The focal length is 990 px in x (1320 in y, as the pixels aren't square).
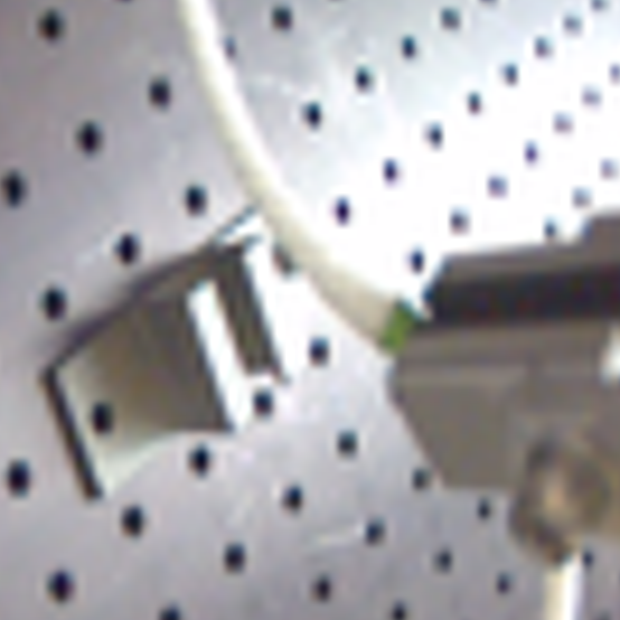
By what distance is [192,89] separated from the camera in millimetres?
277

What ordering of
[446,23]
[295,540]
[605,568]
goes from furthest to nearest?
[605,568], [446,23], [295,540]

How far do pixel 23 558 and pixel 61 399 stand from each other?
32 mm

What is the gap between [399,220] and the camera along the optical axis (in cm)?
32.7

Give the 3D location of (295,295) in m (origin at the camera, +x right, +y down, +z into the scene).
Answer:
(-0.004, -0.003, 0.296)

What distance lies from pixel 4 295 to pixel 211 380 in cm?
5.5

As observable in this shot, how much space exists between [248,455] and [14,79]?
10.5 centimetres

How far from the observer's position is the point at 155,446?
0.262 meters

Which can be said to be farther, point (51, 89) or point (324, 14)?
point (324, 14)

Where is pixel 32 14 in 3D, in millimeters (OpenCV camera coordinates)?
(-71, -58, 246)

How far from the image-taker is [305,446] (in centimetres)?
30.0

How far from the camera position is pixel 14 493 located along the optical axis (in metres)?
0.245

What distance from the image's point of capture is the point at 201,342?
245 mm

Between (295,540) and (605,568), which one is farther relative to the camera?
(605,568)

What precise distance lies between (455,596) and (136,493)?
132 millimetres

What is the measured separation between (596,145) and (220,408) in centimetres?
22.0

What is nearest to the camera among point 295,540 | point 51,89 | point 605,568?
point 51,89

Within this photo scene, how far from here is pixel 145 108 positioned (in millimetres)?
267

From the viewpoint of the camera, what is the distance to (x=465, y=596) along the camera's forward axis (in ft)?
1.130

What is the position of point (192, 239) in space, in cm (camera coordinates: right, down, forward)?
(-3.3, -1.5, 27.6)

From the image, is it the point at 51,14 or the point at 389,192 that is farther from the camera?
the point at 389,192

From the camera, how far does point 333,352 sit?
12.10 inches

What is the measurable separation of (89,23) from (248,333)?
0.249 ft
